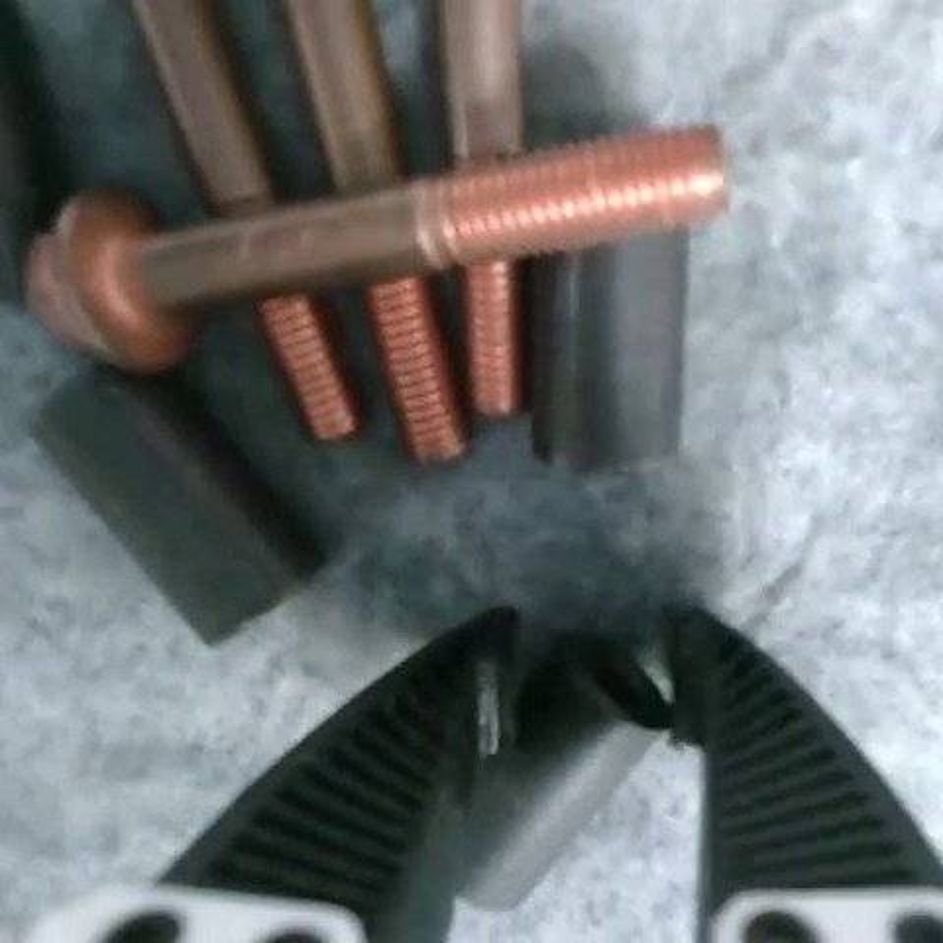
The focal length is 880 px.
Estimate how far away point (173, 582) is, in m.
0.11
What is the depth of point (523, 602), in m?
0.12
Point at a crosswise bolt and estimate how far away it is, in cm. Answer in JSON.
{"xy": [389, 224], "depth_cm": 9.3}
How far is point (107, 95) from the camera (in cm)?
10.9
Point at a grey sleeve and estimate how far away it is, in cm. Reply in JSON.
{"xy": [537, 798], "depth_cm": 11.3}
